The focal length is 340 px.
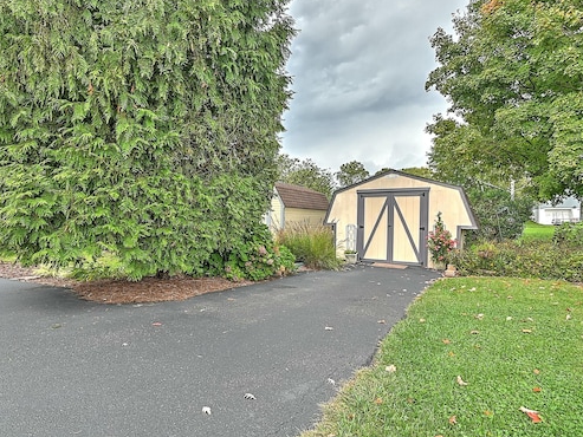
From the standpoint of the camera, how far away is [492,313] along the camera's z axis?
4658mm

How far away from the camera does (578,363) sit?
3106 millimetres

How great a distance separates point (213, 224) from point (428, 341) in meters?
3.41

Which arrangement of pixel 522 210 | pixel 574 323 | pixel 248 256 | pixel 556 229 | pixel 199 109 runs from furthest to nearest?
1. pixel 522 210
2. pixel 556 229
3. pixel 248 256
4. pixel 199 109
5. pixel 574 323

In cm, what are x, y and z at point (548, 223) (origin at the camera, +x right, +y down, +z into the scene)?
(2474, 58, 3501)

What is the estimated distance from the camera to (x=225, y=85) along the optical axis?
18.3ft

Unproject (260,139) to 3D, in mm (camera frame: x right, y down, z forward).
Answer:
(-614, -1488, 6390)

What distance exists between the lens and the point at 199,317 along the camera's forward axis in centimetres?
424

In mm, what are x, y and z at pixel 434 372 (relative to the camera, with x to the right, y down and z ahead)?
(1143, 1253, 2800)

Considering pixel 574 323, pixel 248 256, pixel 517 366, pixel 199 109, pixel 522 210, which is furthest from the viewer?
pixel 522 210

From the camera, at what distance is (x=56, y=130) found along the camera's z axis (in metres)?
4.39

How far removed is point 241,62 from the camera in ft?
18.7

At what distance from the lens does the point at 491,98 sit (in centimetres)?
1217

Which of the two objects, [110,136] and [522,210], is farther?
[522,210]

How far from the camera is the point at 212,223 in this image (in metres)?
5.31

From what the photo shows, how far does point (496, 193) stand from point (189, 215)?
38.4 ft

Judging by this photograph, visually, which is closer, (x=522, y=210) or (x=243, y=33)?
(x=243, y=33)

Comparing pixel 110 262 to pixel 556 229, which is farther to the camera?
pixel 556 229

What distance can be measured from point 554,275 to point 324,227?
17.4 ft

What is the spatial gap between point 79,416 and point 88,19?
4.83 meters

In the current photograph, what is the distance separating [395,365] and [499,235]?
10679 millimetres

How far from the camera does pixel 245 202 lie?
6.03 m

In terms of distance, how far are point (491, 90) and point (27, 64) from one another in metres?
12.9
